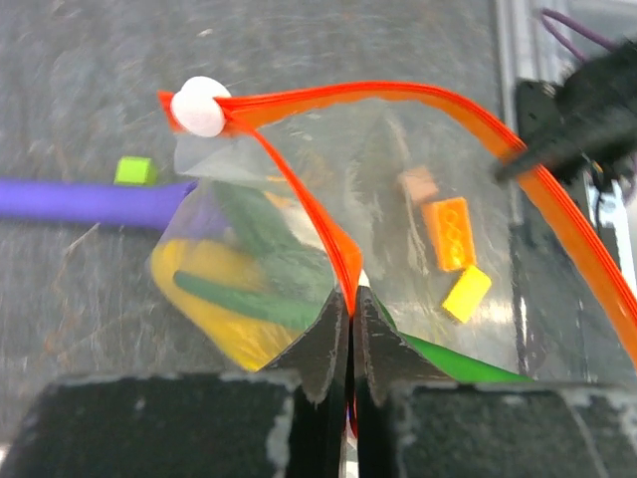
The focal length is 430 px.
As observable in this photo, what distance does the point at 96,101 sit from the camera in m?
0.434

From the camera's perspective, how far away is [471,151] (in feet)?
1.457

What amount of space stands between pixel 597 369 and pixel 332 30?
1.457ft

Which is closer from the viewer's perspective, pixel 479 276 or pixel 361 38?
pixel 479 276

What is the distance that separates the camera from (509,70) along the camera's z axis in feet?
1.574

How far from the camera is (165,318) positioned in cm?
37.7

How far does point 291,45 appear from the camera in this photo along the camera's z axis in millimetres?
469

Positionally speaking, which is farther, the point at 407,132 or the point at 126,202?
the point at 407,132

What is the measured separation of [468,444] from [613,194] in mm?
519

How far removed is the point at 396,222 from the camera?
0.414m

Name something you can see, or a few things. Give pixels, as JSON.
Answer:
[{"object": "orange-red zipper", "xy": [566, 229]}, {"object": "white slider", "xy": [200, 106]}]

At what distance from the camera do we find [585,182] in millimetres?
434

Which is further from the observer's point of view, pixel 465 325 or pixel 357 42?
pixel 357 42

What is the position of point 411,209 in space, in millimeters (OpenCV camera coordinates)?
(92, -29, 418)

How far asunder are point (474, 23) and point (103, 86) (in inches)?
16.33

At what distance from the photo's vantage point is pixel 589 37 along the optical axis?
19.27 inches

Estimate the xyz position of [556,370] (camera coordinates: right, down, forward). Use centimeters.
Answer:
(22.1, 12.3, 37.9)

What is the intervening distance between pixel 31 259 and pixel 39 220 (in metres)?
0.035
